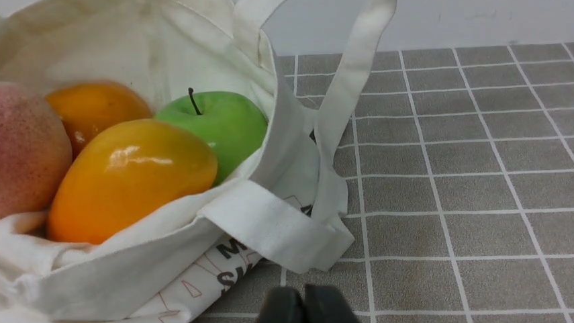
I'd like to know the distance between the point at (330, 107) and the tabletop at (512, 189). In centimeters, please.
approx 12.6 centimeters
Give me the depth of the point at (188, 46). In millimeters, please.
It's about 377 millimeters away.
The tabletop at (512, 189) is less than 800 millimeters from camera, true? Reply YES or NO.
YES
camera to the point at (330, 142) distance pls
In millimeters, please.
Estimated at 379 millimeters.
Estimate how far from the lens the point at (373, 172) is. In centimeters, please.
Its depth is about 40.3 centimeters.
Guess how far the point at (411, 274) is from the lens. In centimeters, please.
That's 33.0 centimeters.
